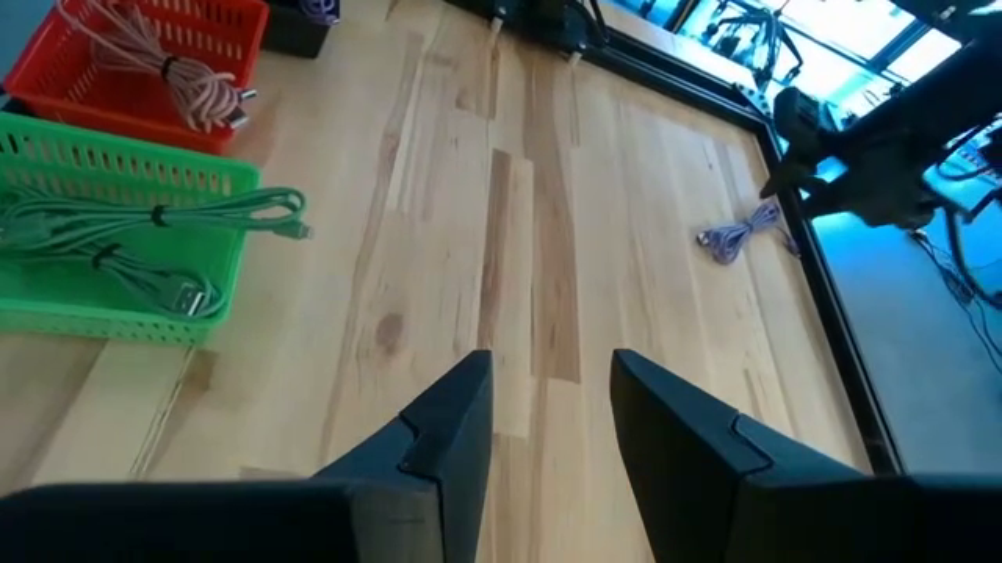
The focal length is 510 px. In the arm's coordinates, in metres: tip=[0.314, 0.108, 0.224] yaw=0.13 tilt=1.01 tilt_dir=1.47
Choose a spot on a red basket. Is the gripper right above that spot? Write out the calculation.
Red basket: at (110, 91)
Where the gripper would land: (387, 536)
Gap right in the picture ~ -0.241 m
Gap up in the picture ~ 0.271 m
Picture right, in the arm's axes = (cos(yaw), sin(yaw)) = (cos(0.13), sin(0.13)) = (0.992, 0.130)
Picture up, in the arm's axes = (-sin(yaw), cos(yaw)) = (-0.130, 0.992)
Move = gap right * picture right + gap up * picture up = -0.241 * (0.992, 0.130) + 0.271 * (-0.130, 0.992) = (-0.274, 0.238) m
New position = tip + move = (0.314, 0.108) + (-0.274, 0.238) = (0.040, 0.346) m
Length of the move = sqrt((-0.274)**2 + 0.238**2) = 0.363 m
Lined up (within 0.02 m)? 0.363 >= 0.02, so no
